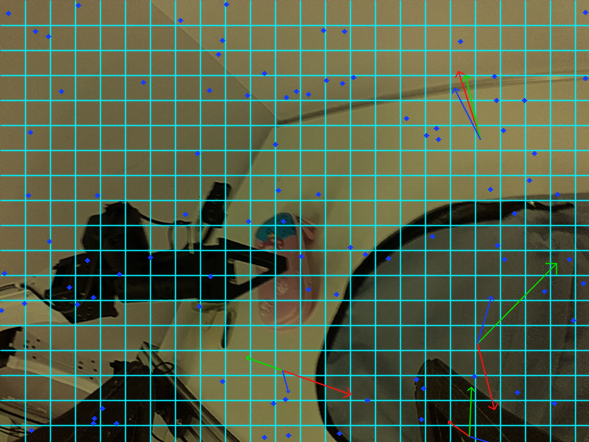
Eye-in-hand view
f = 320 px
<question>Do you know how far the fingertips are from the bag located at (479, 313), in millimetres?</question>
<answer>239 mm</answer>
